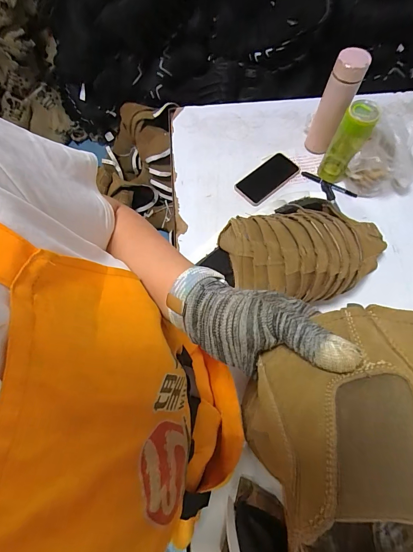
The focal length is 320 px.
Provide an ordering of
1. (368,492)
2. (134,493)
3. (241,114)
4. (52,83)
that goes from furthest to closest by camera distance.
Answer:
(52,83) → (241,114) → (134,493) → (368,492)

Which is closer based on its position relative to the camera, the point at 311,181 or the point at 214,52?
the point at 311,181

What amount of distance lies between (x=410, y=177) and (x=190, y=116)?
1.952 ft

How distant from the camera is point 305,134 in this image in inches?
34.41

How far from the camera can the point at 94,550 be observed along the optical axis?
0.21 meters

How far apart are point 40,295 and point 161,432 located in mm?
172

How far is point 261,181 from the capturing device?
0.82 meters

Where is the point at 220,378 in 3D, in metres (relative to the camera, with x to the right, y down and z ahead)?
(0.019, 0.148, 0.462)

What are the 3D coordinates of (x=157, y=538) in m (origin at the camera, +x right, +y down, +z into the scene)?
(-0.040, 0.209, 0.252)

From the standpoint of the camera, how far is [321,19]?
1.43 meters

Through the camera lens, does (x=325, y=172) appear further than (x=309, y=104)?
No

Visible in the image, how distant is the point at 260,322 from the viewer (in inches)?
8.89

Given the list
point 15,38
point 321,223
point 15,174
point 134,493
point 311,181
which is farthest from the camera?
point 15,38

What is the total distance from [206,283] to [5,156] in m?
0.18

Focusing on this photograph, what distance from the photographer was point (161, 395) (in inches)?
11.57

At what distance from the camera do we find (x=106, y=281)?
26.5 centimetres

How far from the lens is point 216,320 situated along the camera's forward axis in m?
0.25

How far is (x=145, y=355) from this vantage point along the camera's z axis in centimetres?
27.2

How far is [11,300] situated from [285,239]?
1.532ft

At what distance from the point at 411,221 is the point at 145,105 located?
51.85 inches

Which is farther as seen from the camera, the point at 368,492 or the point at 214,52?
the point at 214,52

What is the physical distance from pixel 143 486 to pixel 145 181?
151.2cm

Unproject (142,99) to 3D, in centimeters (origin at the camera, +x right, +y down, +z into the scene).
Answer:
(-32.9, -90.2, 159.4)
